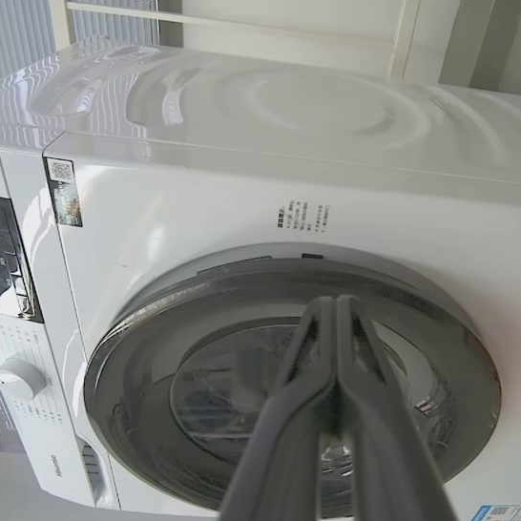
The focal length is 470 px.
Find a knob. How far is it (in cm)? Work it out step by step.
Position in the image: (18, 377)
Edge pixels: (2, 363), (34, 395)
Size in pixels = √((34 − 2)² + (395 − 363)²) = 45 px
Actual size ≈ 5.7 cm
Depth = focal length × actual size / size in pixels = 470 × 5.7 / 45 = 59.5 cm
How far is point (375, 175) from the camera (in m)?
0.472
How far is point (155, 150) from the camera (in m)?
0.454
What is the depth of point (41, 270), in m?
0.492
